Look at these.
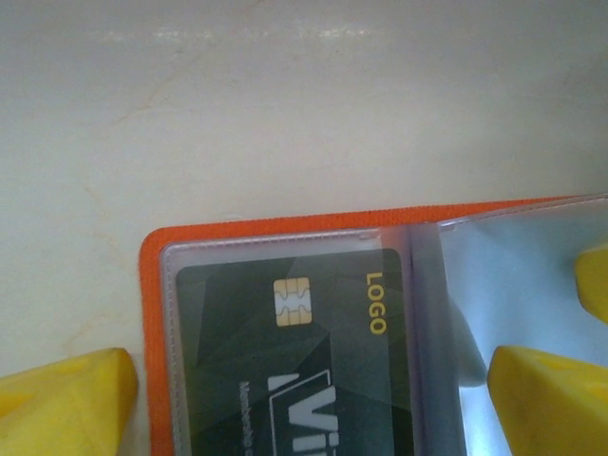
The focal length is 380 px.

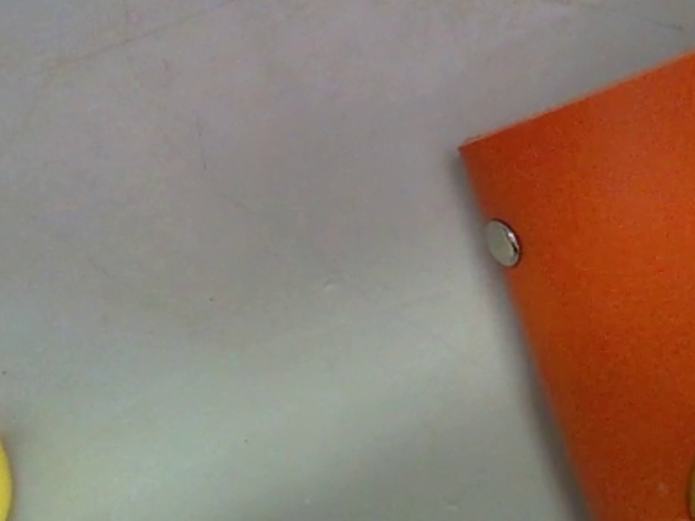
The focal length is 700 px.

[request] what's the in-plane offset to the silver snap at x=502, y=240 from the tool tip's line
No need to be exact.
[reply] right by 0.02 m, up by 0.03 m
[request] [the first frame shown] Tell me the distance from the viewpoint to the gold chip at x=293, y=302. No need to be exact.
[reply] 0.09 m
